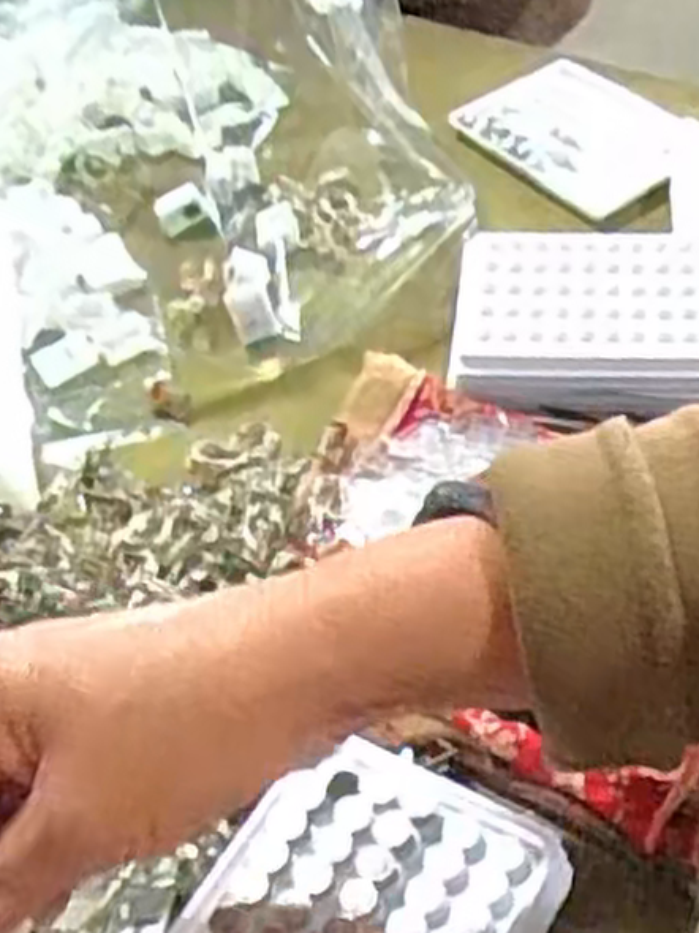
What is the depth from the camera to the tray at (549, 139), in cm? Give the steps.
Edge pixels: (500, 86), (659, 187)
Actual size across the line of sight: about 10.6 cm
Size in pixels = sqrt((659 - 500)^2 + (187 - 86)^2) = 188 px
Focal length: about 1190 px
Distance = focal length * actual size / size in pixels = 1190 * 10.6 / 188 = 67.1 cm
